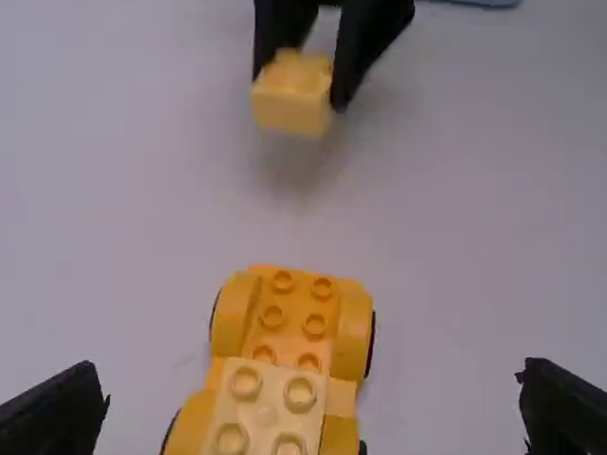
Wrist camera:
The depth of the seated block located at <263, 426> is 122 millimetres.
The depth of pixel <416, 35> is 355 millimetres.
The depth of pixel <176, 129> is 267 millimetres.
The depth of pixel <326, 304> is 166 millimetres.
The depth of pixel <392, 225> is 222 millimetres.
